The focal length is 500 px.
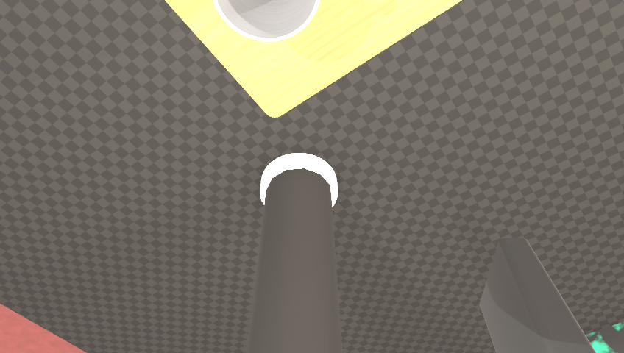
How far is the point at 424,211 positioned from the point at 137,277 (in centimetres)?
39.8

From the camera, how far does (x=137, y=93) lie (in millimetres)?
514

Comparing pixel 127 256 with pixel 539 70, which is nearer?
pixel 539 70

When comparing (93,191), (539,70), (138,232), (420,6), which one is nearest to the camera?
(420,6)

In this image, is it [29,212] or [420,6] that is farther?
[29,212]

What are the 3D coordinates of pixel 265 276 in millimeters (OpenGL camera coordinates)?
(-40, -86, -427)

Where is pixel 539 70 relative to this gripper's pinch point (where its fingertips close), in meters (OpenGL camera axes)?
(0.247, 0.126, -0.408)

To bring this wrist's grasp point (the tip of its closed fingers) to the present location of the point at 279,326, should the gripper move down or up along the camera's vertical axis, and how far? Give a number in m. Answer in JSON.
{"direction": "down", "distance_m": 0.091}

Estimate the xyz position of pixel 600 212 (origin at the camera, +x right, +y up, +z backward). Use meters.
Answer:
(0.360, -0.046, -0.624)

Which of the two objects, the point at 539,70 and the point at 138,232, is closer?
the point at 539,70

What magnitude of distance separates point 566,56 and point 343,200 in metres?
0.284

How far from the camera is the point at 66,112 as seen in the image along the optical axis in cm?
52.7

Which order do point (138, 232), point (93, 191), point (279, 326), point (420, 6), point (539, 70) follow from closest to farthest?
point (279, 326), point (420, 6), point (539, 70), point (93, 191), point (138, 232)

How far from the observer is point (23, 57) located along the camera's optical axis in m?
0.488

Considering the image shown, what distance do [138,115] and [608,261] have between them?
633 millimetres

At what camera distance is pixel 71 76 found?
50.1cm

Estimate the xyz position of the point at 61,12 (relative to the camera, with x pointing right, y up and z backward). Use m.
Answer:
(-0.232, 0.151, -0.462)

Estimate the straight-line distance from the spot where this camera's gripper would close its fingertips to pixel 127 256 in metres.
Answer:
0.616

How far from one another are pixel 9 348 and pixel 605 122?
2.688m

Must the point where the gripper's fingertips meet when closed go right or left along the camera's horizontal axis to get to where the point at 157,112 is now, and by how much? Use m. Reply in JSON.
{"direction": "left", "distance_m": 0.146}

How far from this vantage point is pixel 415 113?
53.2cm

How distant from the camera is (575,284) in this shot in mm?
708

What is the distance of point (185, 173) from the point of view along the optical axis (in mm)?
579

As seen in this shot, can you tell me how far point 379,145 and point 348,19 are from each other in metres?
0.150

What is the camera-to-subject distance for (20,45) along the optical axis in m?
0.480

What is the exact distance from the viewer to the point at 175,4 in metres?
0.458

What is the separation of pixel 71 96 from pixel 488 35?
0.423 m
